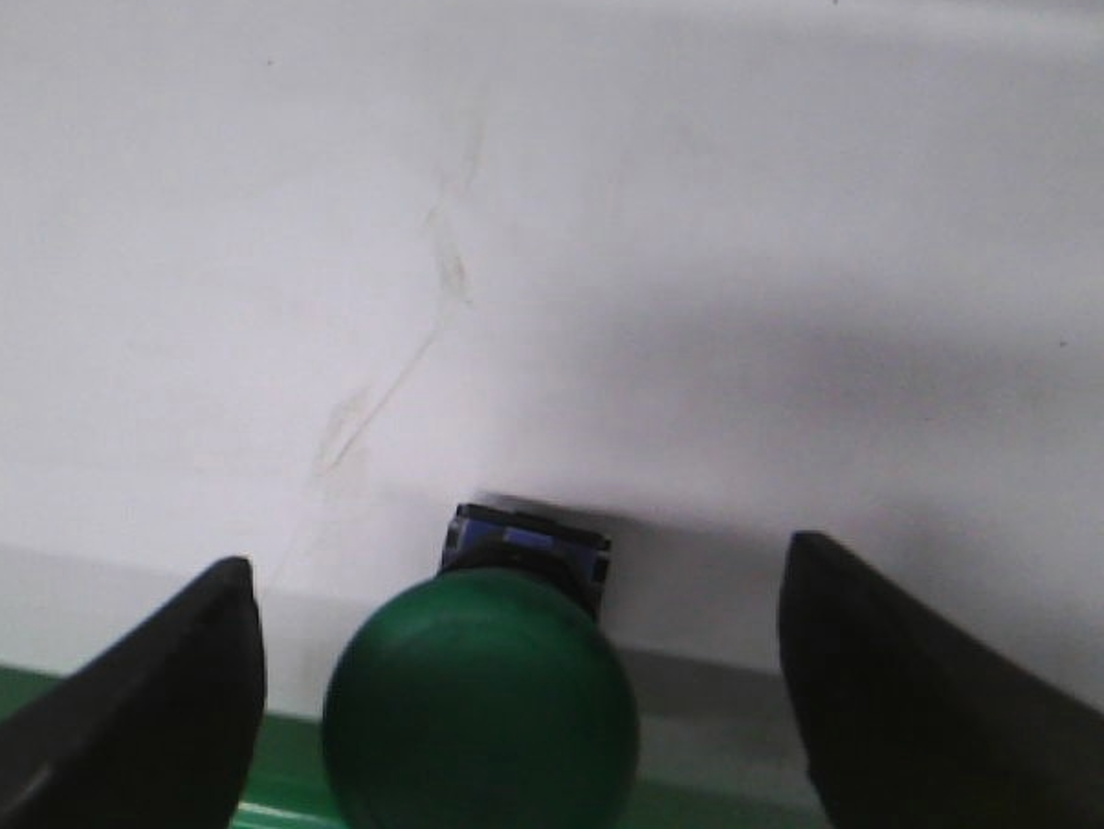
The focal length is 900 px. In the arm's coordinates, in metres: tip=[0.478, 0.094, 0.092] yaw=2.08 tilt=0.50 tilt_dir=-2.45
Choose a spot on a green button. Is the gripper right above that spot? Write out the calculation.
Green button: at (483, 705)
Spot straight below the gripper: (529, 613)
Error right in the picture ≈ -0.004 m
Error up in the picture ≈ -0.007 m
Picture right, in the arm's axes = (cos(yaw), sin(yaw)) = (cos(2.08), sin(2.08)) = (-0.487, 0.873)
Picture up, in the arm's axes = (-sin(yaw), cos(yaw)) = (-0.873, -0.487)
Move = error right × picture right + error up × picture up = -0.004 × (-0.487, 0.873) + (-0.007) × (-0.873, -0.487) = (0.008, 0.000) m
Goal = tip + move = (0.478, 0.094) + (0.008, 0.000) = (0.486, 0.094) m
Distance to move = √(0.008² + 0.000²) = 0.008 m
Lined up (within 0.02 m)? 0.008 < 0.02, so yes
